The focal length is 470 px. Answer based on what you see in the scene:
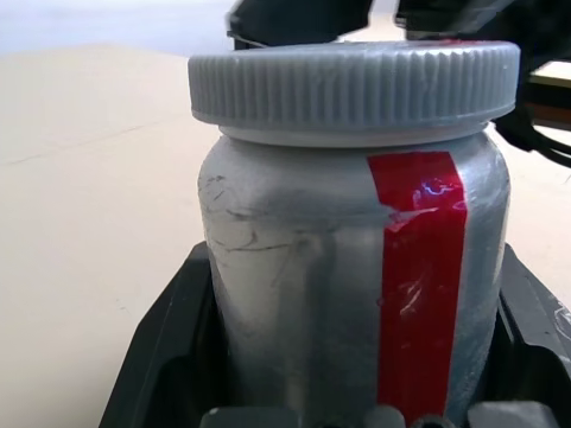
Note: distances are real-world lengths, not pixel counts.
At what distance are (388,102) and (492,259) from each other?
0.033m

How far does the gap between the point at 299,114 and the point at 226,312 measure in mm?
40

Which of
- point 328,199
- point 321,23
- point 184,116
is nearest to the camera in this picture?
point 328,199

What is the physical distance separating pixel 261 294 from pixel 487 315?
39 mm

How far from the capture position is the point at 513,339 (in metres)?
0.078

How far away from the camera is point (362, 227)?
6.6 cm

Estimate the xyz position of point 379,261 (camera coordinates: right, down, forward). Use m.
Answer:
(0.014, 0.007, 0.068)

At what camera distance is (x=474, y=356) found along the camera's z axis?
3.13 inches

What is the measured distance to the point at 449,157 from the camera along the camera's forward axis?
0.227ft

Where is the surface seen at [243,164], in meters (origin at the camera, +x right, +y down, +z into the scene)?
(-0.006, -0.008, 0.074)

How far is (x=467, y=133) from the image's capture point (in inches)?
2.74

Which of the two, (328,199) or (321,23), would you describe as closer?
(328,199)

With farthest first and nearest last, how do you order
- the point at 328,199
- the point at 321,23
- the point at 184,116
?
the point at 184,116 → the point at 321,23 → the point at 328,199

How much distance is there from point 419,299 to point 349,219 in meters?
0.017

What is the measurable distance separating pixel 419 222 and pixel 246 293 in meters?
0.031

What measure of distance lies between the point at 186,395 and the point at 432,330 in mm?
43

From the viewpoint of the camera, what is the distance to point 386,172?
0.219 ft

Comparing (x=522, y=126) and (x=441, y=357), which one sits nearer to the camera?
(x=441, y=357)

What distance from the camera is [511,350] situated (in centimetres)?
7.8

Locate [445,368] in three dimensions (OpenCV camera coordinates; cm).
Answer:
(2.7, 2.6, 7.7)

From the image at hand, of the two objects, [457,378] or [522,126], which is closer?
[457,378]

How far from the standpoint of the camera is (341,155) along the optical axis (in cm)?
6.8

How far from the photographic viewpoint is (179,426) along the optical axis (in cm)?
8.2
